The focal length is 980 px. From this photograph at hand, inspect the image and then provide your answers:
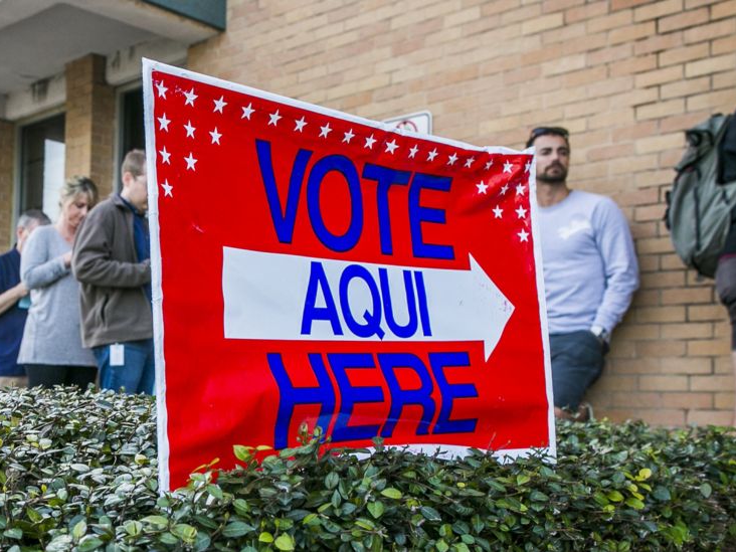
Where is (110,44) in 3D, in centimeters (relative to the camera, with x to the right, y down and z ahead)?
(-230, -206, 885)

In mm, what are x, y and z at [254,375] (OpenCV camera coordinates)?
(-263, 232, 2297)

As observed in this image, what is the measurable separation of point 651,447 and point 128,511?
1874 mm

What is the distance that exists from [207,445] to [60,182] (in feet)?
27.5

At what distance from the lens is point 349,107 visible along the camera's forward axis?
7.06 metres

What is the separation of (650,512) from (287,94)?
5.41m

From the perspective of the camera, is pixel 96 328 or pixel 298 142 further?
pixel 96 328

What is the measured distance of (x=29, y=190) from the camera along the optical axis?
1040 centimetres

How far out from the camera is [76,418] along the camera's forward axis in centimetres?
306

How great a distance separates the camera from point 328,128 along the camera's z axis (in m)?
2.60

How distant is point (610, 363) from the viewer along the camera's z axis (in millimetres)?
5617

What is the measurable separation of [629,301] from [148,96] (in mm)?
3679

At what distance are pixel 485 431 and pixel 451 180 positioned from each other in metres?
0.75

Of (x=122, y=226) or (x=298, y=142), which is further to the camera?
(x=122, y=226)

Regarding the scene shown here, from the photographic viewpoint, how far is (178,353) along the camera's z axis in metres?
2.18

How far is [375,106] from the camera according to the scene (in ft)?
22.7

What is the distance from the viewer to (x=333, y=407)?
241 cm

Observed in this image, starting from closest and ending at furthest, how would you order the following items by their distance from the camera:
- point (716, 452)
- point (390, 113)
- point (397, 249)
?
1. point (397, 249)
2. point (716, 452)
3. point (390, 113)

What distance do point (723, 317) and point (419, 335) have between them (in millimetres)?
3045

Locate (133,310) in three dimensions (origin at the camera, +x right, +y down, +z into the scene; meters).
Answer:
(-1.18, 0.17, 5.00)

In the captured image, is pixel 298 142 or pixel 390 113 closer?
pixel 298 142

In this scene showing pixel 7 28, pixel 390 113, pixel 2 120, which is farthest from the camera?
pixel 2 120

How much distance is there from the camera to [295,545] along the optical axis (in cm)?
196
